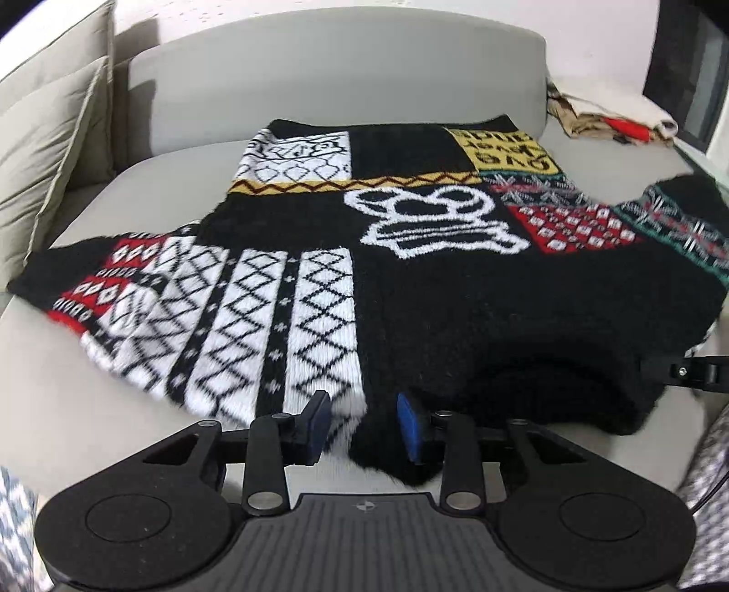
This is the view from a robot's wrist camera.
point (622, 219) or the grey sofa backrest near (318, 82) in front ... point (622, 219)
farther one between point (284, 48) and the black patchwork knit sweater near (410, 283) ... point (284, 48)
point (567, 163) distance from viewpoint ... 17 inches
point (350, 507) camera distance ... 2 inches
true distance the grey sofa backrest near (318, 82) to the black patchwork knit sweater near (410, 283) ... 19 inches
